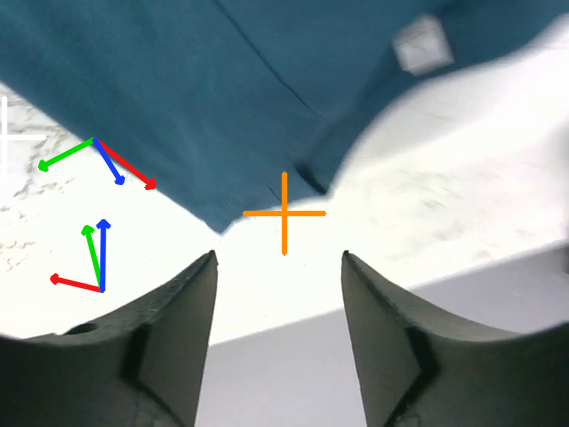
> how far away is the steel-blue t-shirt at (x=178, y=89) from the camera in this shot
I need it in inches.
5.5
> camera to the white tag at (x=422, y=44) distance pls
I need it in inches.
5.5
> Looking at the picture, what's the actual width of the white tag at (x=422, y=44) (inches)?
0.8
